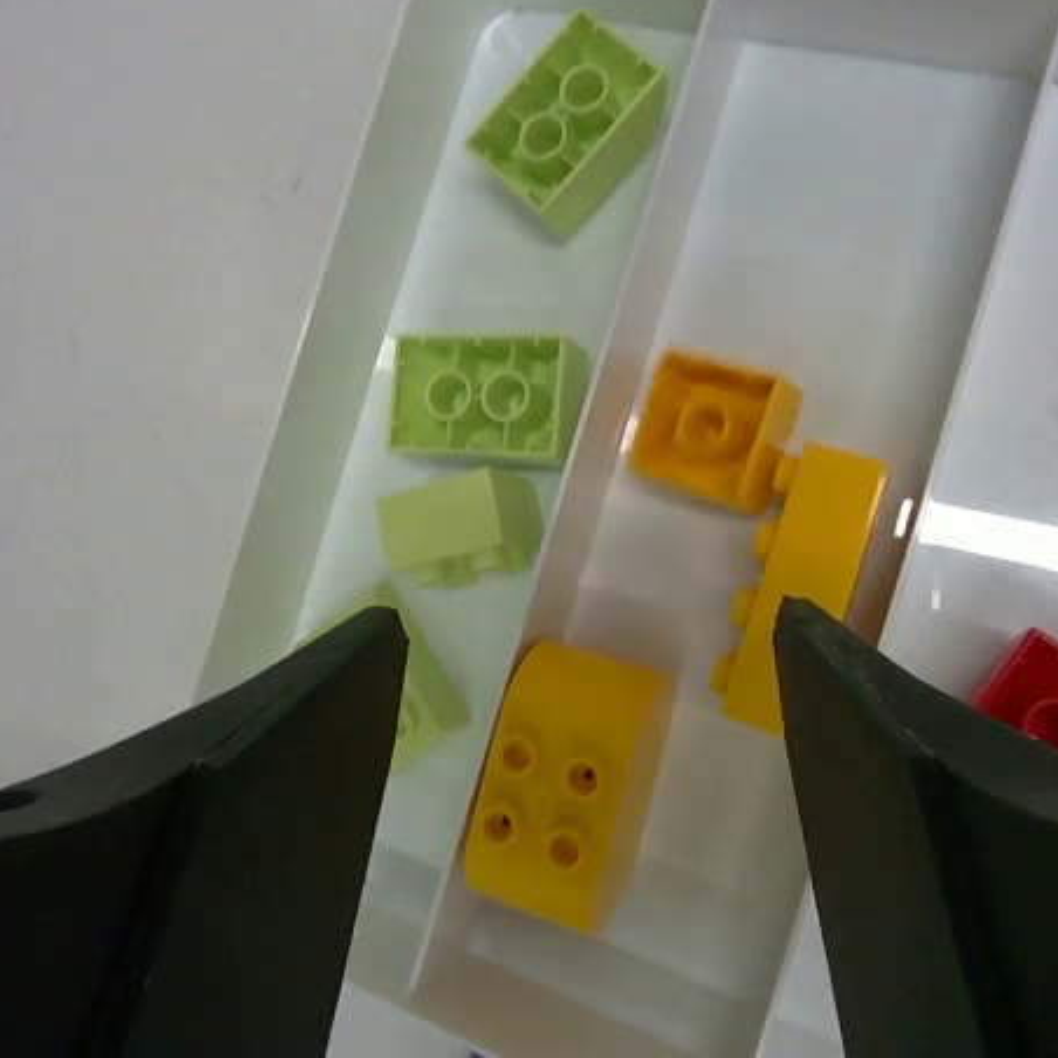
Imagine sliding the light green lego at x=576, y=122 to where the yellow brick at x=581, y=729 is: how far left/right, up/down and forward/back does it go, by the camera's axes?
Right 0.3 centimetres, down 14.8 centimetres, back 3.3 centimetres.
Based on the image, is the light green lego at x=576, y=122 less than 9.3 centimetres across?
Yes.
